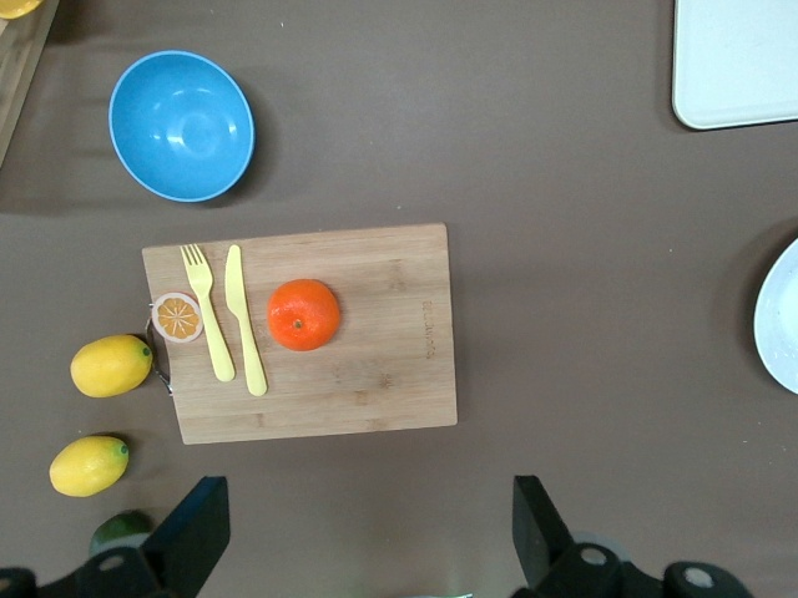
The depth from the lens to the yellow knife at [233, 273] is 526 millimeters.
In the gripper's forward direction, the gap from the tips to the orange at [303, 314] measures 320 millimeters.
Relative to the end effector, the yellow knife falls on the left.
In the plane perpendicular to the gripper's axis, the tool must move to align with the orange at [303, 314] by 89 millimeters to the left and 24 millimeters up.
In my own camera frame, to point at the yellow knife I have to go up.
